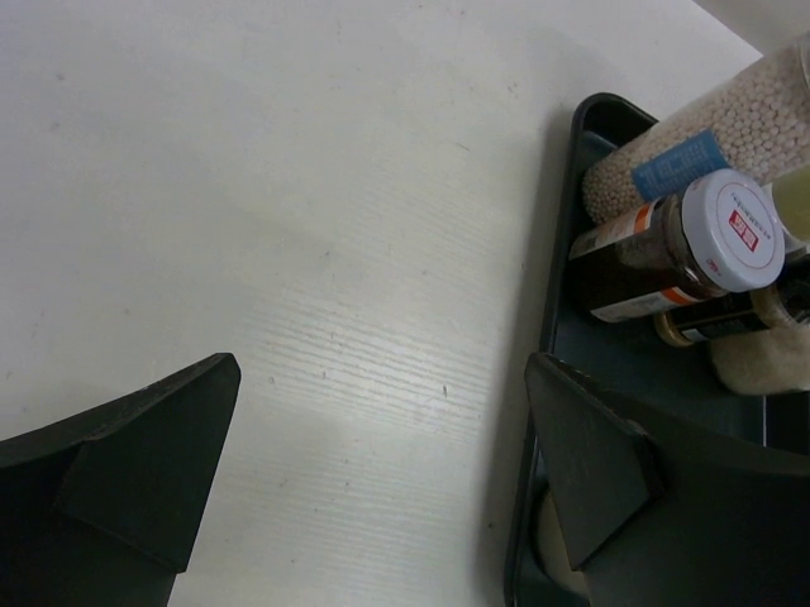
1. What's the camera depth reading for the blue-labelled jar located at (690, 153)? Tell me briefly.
Estimated at 26.1 centimetres.
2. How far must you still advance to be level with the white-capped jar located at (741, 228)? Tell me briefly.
9.9 centimetres more.
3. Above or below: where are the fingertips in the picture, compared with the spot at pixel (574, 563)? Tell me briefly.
In the picture, the fingertips are above the spot at pixel (574, 563).
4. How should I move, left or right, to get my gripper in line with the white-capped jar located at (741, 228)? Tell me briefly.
Looks like right.
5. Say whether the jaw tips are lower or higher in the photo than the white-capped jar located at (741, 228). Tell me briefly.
In the photo, the jaw tips appear lower than the white-capped jar located at (741, 228).
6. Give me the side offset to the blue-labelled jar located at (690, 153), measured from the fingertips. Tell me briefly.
From here, 16.2 centimetres right.
